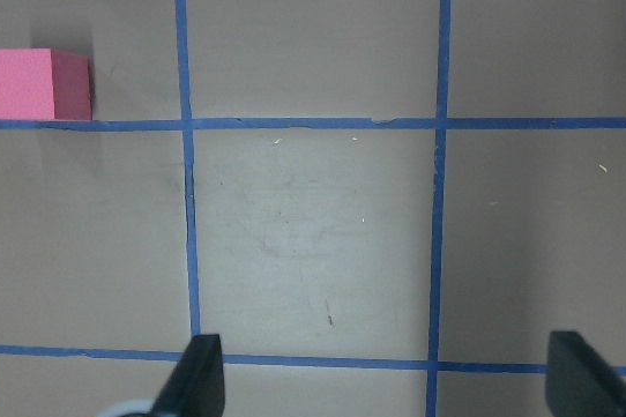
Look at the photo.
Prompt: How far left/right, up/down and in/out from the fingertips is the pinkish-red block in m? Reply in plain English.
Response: 0.286 meters left, 0.082 meters up and 0.319 meters forward from the fingertips.

